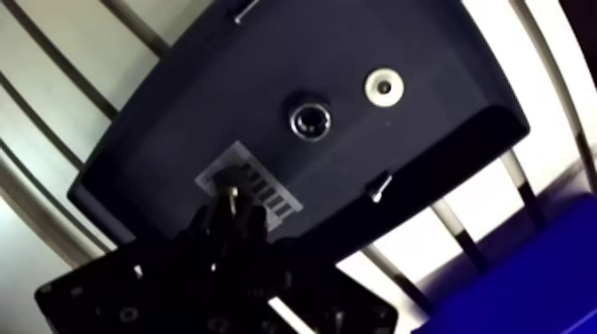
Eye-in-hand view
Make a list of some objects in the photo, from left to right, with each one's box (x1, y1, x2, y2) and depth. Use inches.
- dark plastic tray: [69, 0, 529, 258]; 5.9 in
- silver metal nut: [290, 103, 331, 142]; 6.0 in
- metal washer: [364, 68, 404, 107]; 5.7 in
- silver metal screw: [370, 174, 393, 203]; 6.5 in

